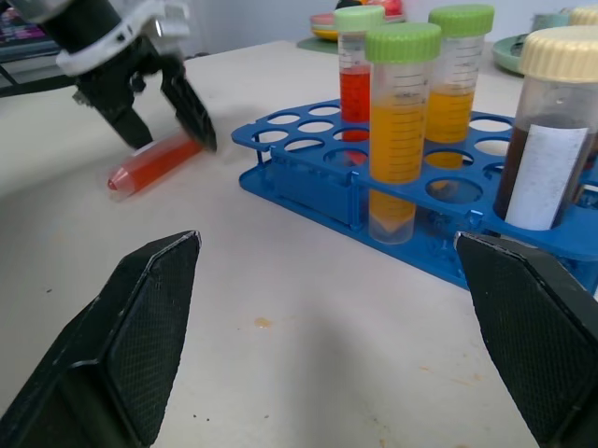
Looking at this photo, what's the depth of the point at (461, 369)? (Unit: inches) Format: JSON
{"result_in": 6.1}
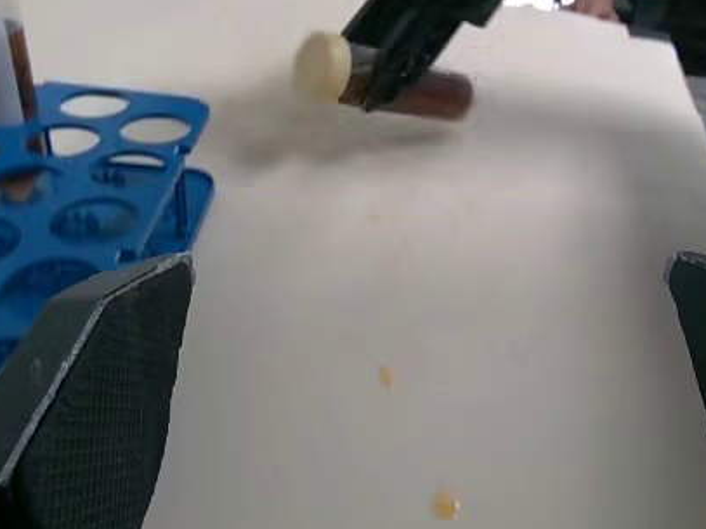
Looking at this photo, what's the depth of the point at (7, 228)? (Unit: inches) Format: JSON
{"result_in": 8.5}
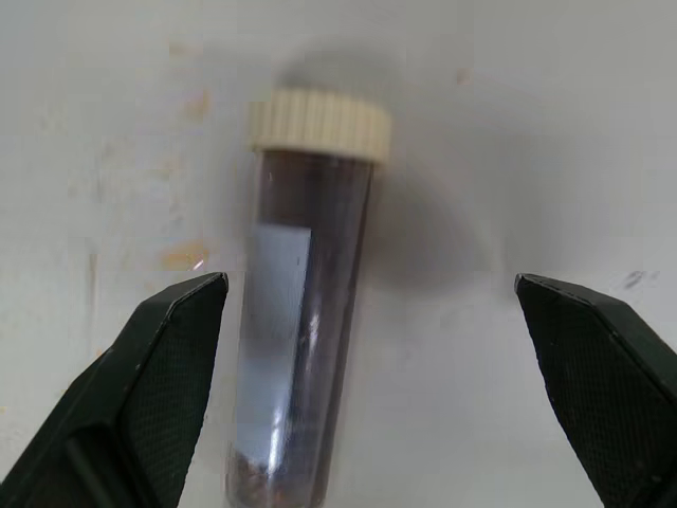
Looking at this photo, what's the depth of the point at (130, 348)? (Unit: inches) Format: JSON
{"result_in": 2.5}
